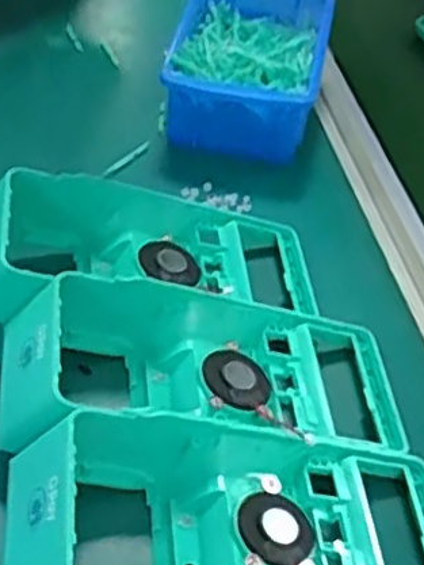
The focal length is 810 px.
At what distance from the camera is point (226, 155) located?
543 mm

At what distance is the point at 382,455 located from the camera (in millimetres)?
372

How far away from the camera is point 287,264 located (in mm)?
469

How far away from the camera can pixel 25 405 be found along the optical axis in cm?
34.4

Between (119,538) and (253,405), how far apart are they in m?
0.087

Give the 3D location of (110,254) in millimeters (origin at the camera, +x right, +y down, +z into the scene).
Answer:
(-57, -16, 454)

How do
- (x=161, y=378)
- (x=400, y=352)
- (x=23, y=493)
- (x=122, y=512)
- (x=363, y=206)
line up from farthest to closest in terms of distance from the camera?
(x=363, y=206) → (x=400, y=352) → (x=161, y=378) → (x=122, y=512) → (x=23, y=493)

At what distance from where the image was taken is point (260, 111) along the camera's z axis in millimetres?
521

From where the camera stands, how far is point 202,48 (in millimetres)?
538

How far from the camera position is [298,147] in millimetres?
540

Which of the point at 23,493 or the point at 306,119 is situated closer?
the point at 23,493

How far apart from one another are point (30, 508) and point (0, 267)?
129 mm

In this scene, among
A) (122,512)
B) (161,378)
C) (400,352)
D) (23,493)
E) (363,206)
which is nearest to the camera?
(23,493)

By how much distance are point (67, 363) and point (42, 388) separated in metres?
0.070

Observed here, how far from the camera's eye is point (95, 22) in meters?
0.670

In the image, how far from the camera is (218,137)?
1.764 ft

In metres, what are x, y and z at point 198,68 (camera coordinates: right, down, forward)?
(-0.009, -0.132, 0.521)

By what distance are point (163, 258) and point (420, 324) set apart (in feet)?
0.473

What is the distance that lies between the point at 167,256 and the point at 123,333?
5.2 centimetres

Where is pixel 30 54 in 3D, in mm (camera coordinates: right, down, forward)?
(-142, -177, 642)

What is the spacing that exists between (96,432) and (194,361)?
0.254 feet

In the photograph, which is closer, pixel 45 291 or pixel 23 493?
pixel 23 493
